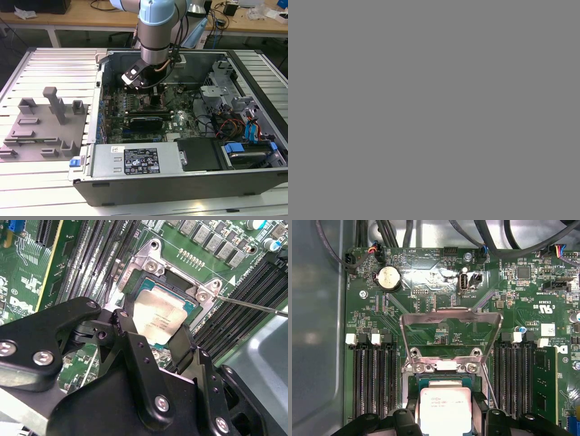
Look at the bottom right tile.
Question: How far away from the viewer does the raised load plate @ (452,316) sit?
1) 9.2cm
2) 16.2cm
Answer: 2

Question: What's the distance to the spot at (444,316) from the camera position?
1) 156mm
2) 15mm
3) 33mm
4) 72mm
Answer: 1

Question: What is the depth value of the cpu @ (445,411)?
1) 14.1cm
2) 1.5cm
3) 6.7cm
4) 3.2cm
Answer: 1

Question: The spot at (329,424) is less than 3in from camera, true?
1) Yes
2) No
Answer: 2

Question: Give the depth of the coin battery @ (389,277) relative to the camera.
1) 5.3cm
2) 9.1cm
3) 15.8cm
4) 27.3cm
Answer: 3

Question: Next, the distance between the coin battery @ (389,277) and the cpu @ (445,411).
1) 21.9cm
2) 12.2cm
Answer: 2

